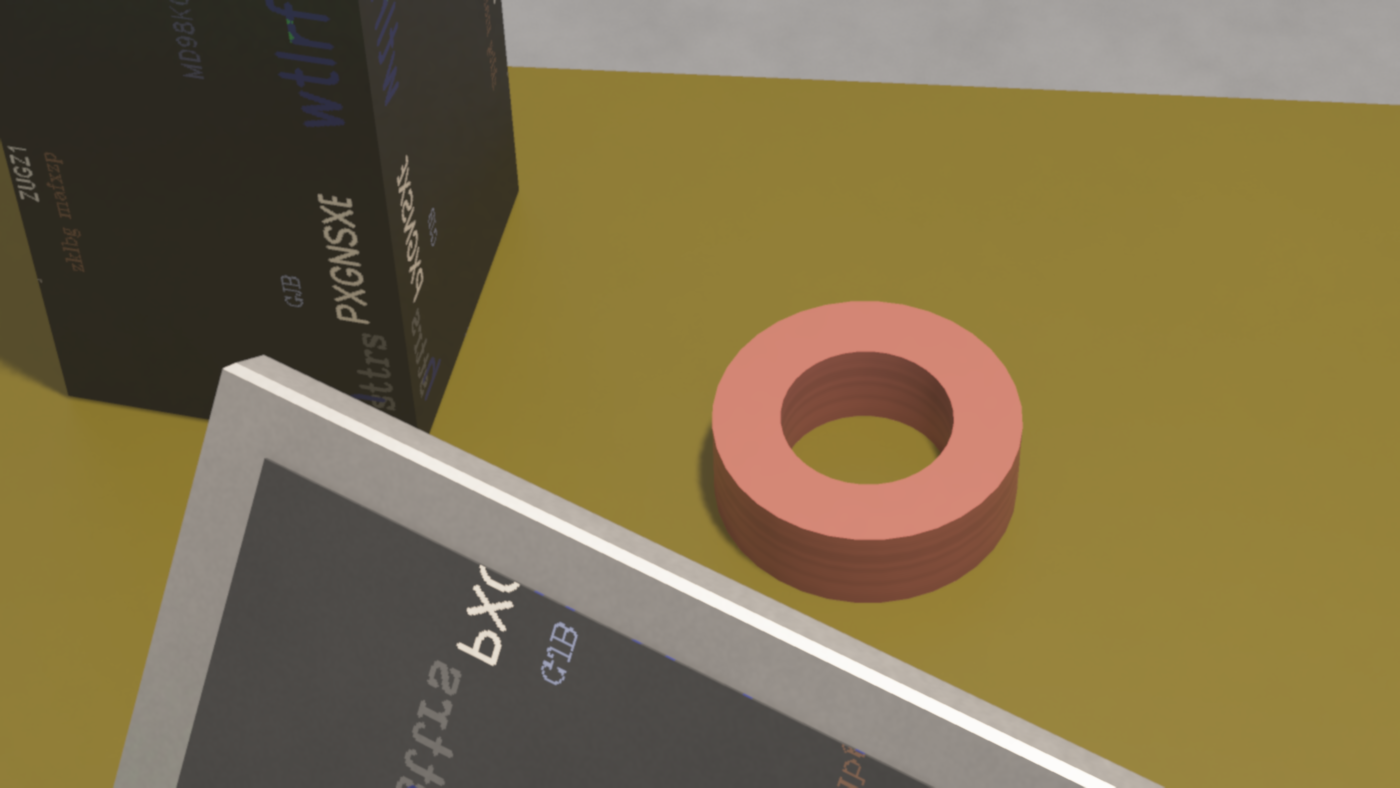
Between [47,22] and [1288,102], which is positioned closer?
[47,22]

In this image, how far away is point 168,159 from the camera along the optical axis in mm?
570

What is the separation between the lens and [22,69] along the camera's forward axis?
56.1cm

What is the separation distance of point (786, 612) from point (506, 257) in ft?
0.953

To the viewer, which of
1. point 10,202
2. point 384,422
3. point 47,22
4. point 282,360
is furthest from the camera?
point 10,202

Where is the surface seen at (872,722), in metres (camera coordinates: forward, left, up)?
(0.363, -0.019, -0.037)

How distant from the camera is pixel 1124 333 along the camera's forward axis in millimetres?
636

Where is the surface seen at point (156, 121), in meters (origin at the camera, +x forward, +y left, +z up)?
(0.563, 0.094, 0.047)

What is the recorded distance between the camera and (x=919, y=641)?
590 mm

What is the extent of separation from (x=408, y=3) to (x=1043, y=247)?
6.11 inches

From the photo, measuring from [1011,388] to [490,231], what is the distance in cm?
11.2

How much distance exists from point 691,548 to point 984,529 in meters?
0.055

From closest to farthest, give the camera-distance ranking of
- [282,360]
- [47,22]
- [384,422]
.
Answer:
[384,422], [47,22], [282,360]

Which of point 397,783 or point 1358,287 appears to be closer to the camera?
point 397,783

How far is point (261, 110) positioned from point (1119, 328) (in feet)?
0.593

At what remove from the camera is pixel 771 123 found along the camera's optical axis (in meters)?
0.676

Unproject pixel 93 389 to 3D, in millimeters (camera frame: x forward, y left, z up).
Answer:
(627, 117, 1)

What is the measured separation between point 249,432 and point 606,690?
55mm

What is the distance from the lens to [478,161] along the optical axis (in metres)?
0.626

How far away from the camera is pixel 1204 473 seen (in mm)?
613

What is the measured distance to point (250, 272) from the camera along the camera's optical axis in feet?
1.932

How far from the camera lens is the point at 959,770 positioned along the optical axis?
0.359 m

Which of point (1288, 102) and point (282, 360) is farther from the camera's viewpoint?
point (1288, 102)
